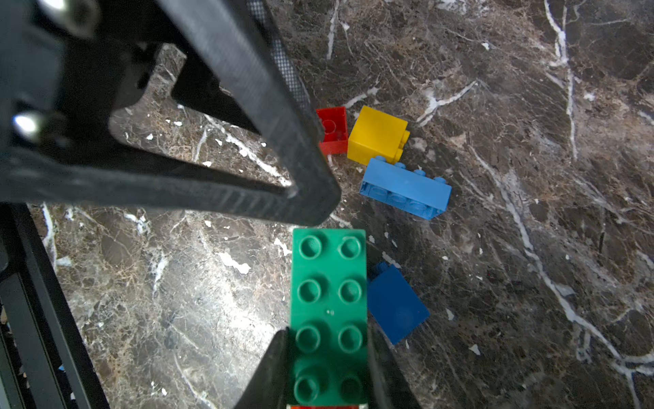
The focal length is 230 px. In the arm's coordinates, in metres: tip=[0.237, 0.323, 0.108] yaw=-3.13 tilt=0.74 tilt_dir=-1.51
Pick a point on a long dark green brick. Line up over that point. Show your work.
Long dark green brick: at (329, 283)
Where the gripper would land: (325, 341)
Offset right in the picture ≈ 0.001 m
Offset up in the picture ≈ 0.021 m
Picture right, in the arm's axes = (cos(yaw), sin(yaw)) = (cos(-3.13), sin(-3.13)) = (-1.000, -0.012)
Picture up, in the arm's axes = (-sin(yaw), cos(yaw)) = (0.012, -1.000)
Move = offset right * picture right + offset up * picture up = 0.001 * (-1.000, -0.012) + 0.021 * (0.012, -1.000) = (-0.001, -0.021) m
Goal = tip + move = (0.237, 0.323) + (-0.001, -0.021) = (0.236, 0.302) m
Length of the move = sqrt((-0.001)^2 + (-0.021)^2) = 0.021 m
Lined up already (within 0.02 m)? 0.021 >= 0.02, so no
